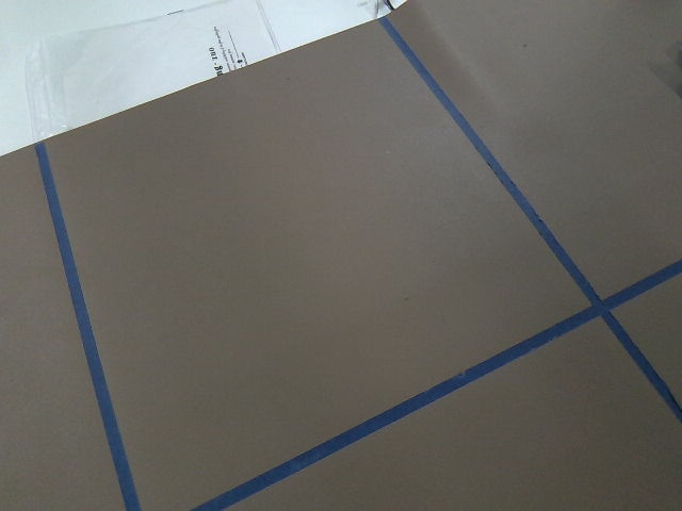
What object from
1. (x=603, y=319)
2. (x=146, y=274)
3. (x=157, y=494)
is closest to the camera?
(x=157, y=494)

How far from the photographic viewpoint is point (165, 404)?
15.59 inches

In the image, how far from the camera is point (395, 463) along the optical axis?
1.219 ft

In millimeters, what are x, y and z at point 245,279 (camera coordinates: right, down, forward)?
(-85, 19, 440)

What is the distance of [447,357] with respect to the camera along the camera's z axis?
405 millimetres

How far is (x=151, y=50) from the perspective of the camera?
0.70 m

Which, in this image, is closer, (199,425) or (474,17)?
(199,425)

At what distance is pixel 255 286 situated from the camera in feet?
1.43

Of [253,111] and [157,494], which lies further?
[253,111]

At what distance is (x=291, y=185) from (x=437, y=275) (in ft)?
0.54

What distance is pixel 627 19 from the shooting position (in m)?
0.57

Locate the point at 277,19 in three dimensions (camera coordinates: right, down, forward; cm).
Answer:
(-9.4, -35.1, 72.8)

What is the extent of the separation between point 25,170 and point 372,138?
1.154 feet

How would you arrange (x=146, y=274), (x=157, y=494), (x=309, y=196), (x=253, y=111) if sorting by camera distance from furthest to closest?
(x=253, y=111) > (x=309, y=196) > (x=146, y=274) > (x=157, y=494)

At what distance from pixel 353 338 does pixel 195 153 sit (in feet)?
0.82

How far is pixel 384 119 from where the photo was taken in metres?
0.51

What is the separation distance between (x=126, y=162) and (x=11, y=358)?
20.9 centimetres

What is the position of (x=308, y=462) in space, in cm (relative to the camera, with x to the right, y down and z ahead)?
(-2.5, 15.4, 37.5)

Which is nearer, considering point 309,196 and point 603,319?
point 603,319

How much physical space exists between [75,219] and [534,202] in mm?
435

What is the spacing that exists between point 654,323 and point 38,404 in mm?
510

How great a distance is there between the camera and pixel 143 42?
2.326 feet

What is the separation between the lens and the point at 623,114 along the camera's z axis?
0.51 meters
